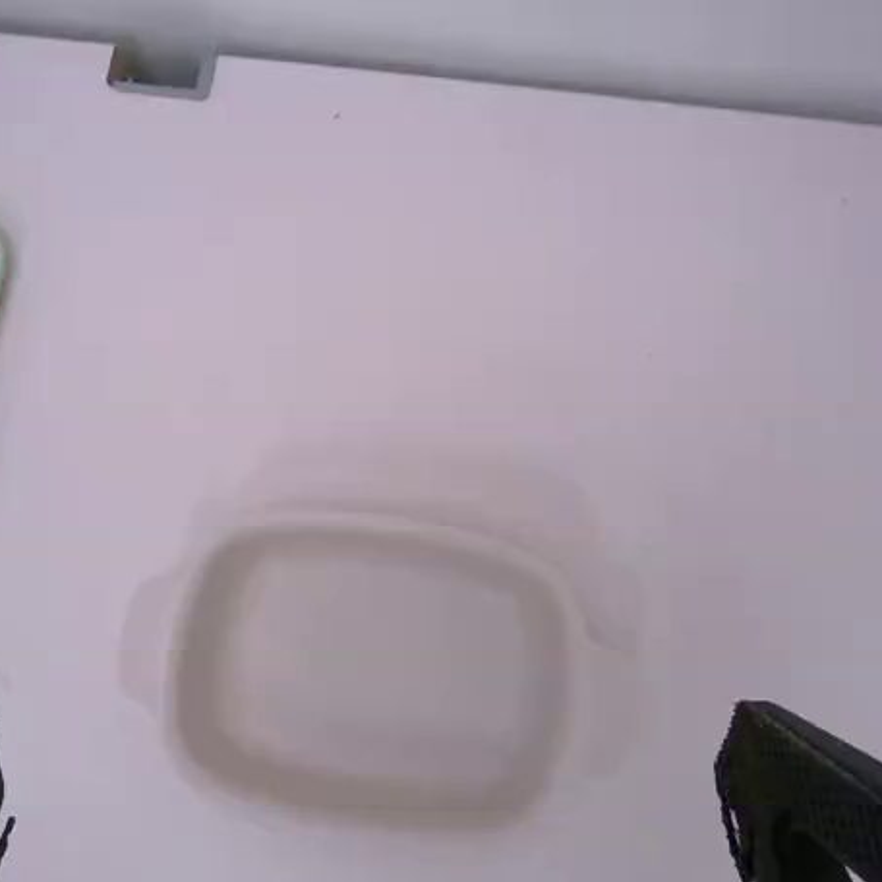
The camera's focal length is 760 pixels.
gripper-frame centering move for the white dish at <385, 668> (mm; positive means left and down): (-11, 186)
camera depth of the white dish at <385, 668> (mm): 387
